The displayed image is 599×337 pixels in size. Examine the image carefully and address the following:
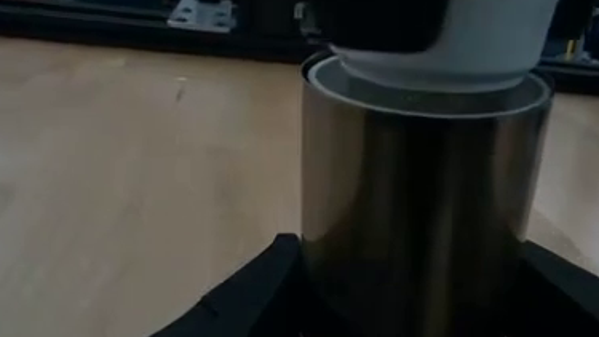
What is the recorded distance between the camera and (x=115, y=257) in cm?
16.9

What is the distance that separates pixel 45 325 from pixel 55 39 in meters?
0.35

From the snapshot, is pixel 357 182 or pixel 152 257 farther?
pixel 152 257

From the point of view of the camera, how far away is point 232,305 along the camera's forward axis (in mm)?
73

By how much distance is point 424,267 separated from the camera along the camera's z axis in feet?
0.26

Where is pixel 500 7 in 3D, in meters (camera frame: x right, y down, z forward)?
(0.026, -0.021, 0.064)

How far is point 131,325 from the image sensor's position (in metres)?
0.14

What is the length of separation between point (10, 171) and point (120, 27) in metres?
0.24

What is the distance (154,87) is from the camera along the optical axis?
34.4 centimetres

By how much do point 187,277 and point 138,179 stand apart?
0.238ft

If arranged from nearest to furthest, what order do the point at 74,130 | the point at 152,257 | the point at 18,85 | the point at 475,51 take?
the point at 475,51 < the point at 152,257 < the point at 74,130 < the point at 18,85

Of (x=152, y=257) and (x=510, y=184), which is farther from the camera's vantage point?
(x=152, y=257)

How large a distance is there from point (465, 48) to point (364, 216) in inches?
1.15

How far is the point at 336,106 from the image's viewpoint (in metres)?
0.08

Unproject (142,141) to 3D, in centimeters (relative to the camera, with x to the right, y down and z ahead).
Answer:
(-7.4, -1.3, 25.8)

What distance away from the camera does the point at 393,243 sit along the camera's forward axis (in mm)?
80

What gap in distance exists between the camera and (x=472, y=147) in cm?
7.2

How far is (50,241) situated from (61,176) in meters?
0.05

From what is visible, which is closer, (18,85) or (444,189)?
(444,189)

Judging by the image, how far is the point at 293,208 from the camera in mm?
207

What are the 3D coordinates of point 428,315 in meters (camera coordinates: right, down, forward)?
(0.021, 0.024, 0.084)

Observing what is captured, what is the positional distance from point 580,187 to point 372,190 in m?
0.24

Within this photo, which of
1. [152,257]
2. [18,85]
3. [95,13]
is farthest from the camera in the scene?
[95,13]
